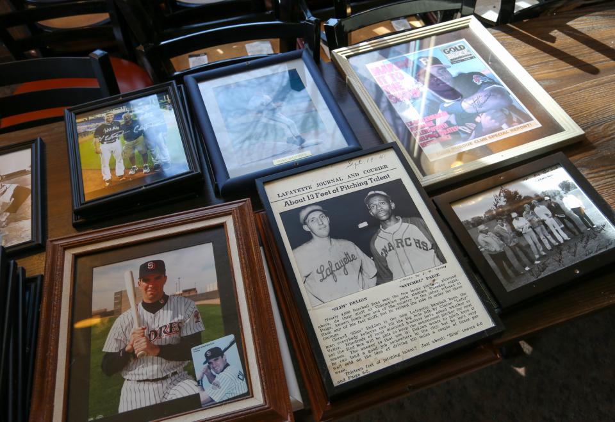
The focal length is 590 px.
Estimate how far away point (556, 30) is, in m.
1.19
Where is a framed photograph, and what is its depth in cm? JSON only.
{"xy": [453, 100], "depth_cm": 102.9}
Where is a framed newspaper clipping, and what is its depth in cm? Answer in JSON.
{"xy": [370, 267], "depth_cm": 81.1}
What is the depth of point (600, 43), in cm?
115.1
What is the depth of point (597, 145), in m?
0.98
